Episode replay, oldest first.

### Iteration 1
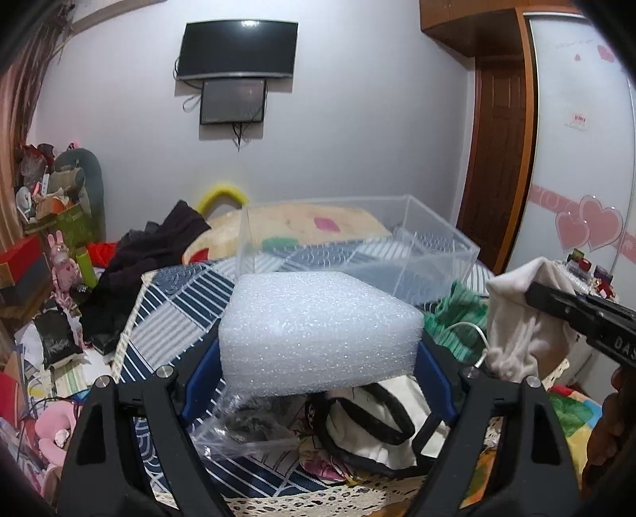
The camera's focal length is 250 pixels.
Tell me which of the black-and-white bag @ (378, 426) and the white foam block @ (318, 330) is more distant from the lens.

black-and-white bag

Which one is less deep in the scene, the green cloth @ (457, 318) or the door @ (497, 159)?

green cloth

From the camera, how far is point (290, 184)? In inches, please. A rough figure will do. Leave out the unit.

63

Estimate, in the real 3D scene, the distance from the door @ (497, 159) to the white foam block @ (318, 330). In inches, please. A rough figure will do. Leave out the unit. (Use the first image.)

90


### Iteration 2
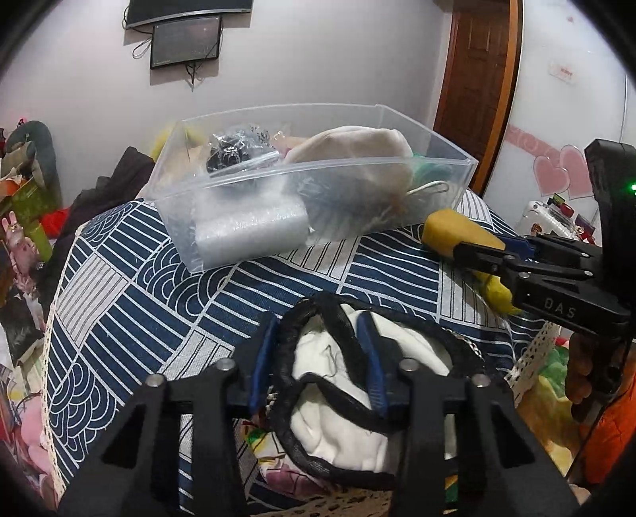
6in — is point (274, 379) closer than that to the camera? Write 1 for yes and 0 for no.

1


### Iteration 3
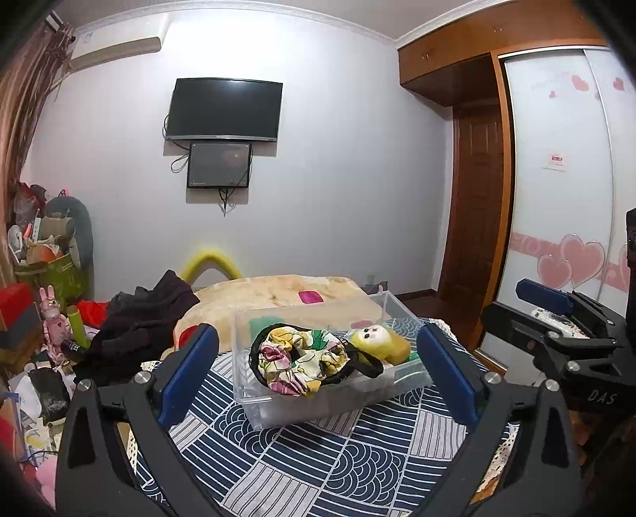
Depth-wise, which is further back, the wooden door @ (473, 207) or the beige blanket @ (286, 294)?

wooden door

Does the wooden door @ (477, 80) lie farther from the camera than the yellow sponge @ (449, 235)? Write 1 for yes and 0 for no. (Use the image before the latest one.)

1

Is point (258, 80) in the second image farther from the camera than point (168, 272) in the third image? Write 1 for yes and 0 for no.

1

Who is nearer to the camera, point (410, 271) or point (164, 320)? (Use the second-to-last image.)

point (164, 320)

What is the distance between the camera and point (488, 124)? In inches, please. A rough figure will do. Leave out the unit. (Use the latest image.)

61

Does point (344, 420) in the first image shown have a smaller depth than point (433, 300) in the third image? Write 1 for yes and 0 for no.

1

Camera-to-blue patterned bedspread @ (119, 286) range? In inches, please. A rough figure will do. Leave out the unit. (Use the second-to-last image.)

6

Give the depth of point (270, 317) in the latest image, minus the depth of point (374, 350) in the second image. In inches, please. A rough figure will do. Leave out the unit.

10

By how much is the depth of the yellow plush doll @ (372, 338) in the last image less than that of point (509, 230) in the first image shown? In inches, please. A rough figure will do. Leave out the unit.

32

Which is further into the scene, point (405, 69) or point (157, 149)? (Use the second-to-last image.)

point (405, 69)

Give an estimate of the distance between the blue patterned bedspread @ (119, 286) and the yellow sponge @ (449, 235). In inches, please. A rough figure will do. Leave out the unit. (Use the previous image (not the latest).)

10

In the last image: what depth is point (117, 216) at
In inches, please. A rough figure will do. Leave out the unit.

46

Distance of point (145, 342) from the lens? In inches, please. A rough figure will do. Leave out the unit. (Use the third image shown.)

22

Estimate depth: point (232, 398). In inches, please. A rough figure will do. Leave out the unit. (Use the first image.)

5

